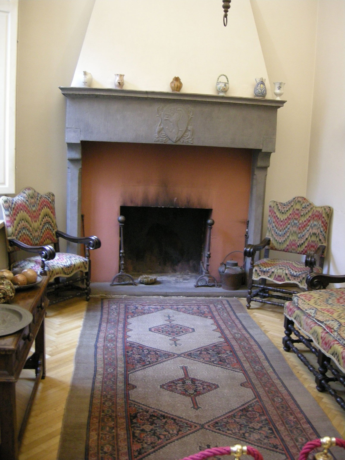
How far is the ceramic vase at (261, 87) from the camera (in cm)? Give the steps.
Opposite edges: (260, 77), (260, 98)
Physical size ≈ 21.2 cm
Apparent size = 98 - 77 = 21 px
Focal length ≈ 480 px
Depth = focal length × physical size / apparent size = 480 × 21.2 / 21 = 484.6 cm
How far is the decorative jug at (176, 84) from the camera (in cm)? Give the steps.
Opposite edges: (176, 76), (176, 92)
Physical size ≈ 15.7 cm
Apparent size = 92 - 76 = 16 px
Depth = focal length × physical size / apparent size = 480 × 15.7 / 16 = 471.0 cm
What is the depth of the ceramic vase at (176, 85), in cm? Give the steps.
Opposite edges: (176, 76), (176, 91)
Physical size ≈ 15.4 cm
Apparent size = 91 - 76 = 15 px
Depth = focal length × physical size / apparent size = 480 × 15.4 / 15 = 492.8 cm
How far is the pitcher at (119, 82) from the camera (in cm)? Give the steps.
Opposite edges: (119, 74), (119, 88)
Physical size ≈ 14.6 cm
Apparent size = 88 - 74 = 14 px
Depth = focal length × physical size / apparent size = 480 × 14.6 / 14 = 500.6 cm
